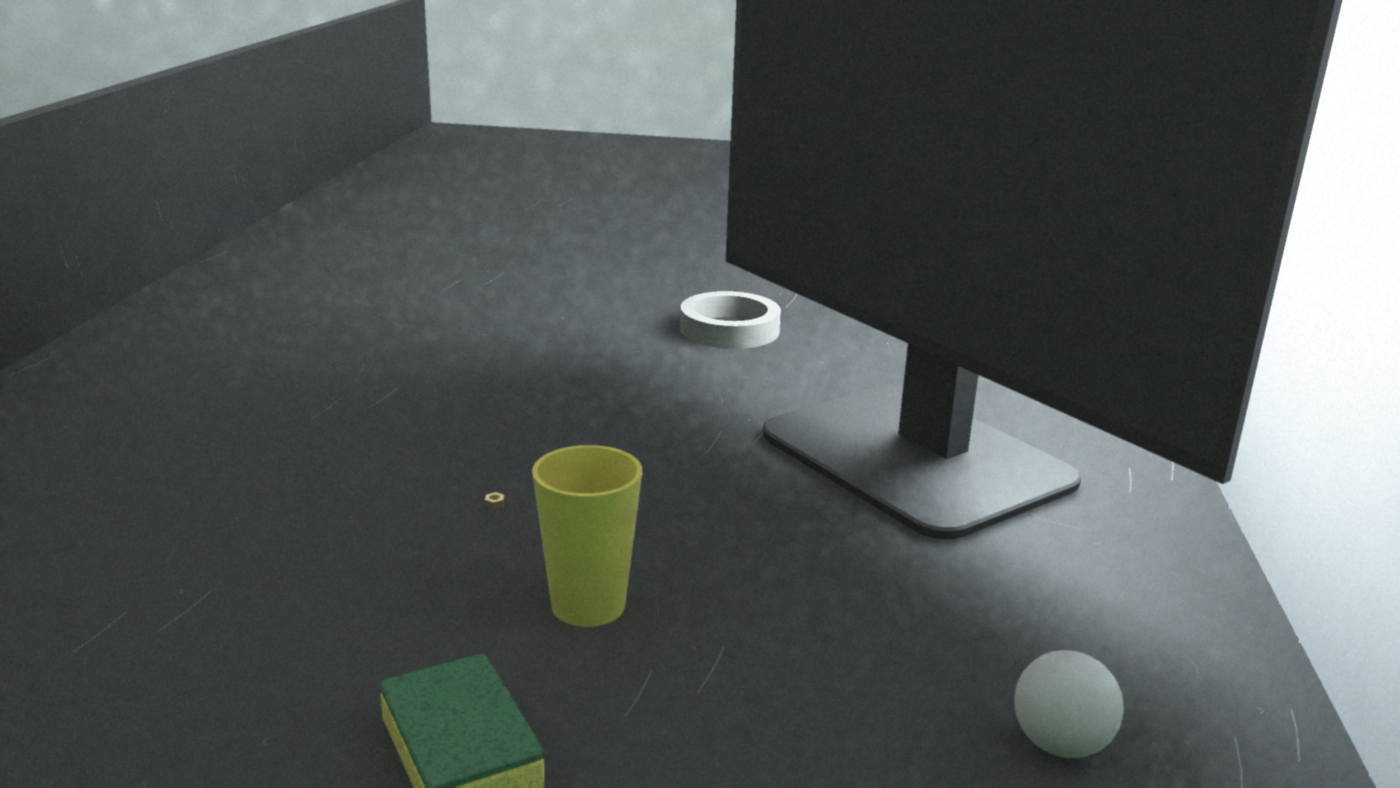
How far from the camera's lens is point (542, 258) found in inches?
56.85

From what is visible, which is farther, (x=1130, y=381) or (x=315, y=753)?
(x=1130, y=381)

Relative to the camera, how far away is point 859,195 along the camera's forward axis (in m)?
0.975

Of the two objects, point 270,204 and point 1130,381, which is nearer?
point 1130,381

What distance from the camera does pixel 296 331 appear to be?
1.207 m

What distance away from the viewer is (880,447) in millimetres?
989

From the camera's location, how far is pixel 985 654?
2.471 feet

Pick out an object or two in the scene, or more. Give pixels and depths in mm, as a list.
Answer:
- monitor [1024,222]: 845 mm
- cup [587,529]: 730 mm

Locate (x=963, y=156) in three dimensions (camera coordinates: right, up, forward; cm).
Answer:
(18.9, 17.0, 87.8)

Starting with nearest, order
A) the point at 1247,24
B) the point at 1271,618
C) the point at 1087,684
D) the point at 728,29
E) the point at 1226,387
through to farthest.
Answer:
the point at 1087,684
the point at 1247,24
the point at 1226,387
the point at 1271,618
the point at 728,29

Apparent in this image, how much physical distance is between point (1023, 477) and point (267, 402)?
634mm

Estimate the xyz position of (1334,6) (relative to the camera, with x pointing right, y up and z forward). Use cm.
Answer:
(33.5, 20.5, 64.7)

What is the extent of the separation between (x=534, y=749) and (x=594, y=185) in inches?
48.71

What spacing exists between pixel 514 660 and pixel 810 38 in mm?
547

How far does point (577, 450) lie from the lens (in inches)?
30.51

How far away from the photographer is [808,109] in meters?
1.003

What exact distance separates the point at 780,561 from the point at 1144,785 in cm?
28.1

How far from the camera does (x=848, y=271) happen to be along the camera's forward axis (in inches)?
39.58
